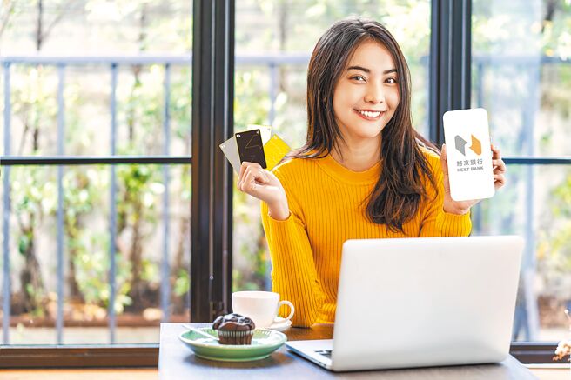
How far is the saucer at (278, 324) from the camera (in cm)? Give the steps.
Opposite edges: (270, 325), (291, 325)
Actual span ~ 4.0 cm
Span in the image = 291 - 270 = 21 px
Focal length ~ 1430 px
Distance = focal length * actual span / span in the image = 1430 * 4.0 / 21 = 272.4 cm
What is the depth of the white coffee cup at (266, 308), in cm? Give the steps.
Opposite edges: (231, 305), (294, 312)
Actual span ~ 11.5 cm
Span in the image = sqrt((294 - 231)**2 + (312 - 305)**2) = 63 px
Distance = focal length * actual span / span in the image = 1430 * 11.5 / 63 = 261.0 cm
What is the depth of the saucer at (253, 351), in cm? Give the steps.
Opposite edges: (178, 338), (285, 342)
Actual span ~ 17.8 cm
Span in the image = sqrt((285 - 178)**2 + (342 - 338)**2) = 107 px
Distance = focal length * actual span / span in the image = 1430 * 17.8 / 107 = 237.9 cm
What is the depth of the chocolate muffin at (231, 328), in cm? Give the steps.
Opposite edges: (212, 328), (255, 328)
Actual span ~ 7.3 cm
Span in the image = 255 - 212 = 43 px
Distance = focal length * actual span / span in the image = 1430 * 7.3 / 43 = 242.8 cm
